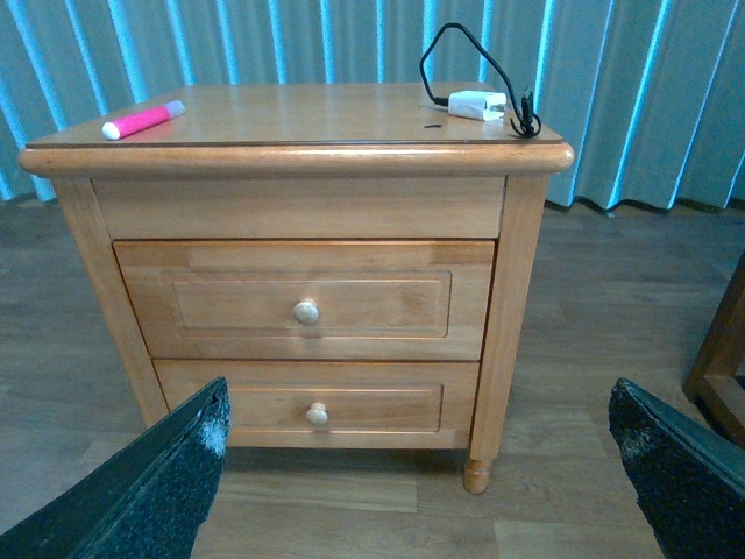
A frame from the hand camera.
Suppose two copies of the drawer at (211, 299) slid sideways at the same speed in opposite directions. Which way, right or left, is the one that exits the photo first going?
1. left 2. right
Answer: 1.
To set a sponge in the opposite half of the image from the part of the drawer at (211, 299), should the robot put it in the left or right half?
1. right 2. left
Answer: 1.
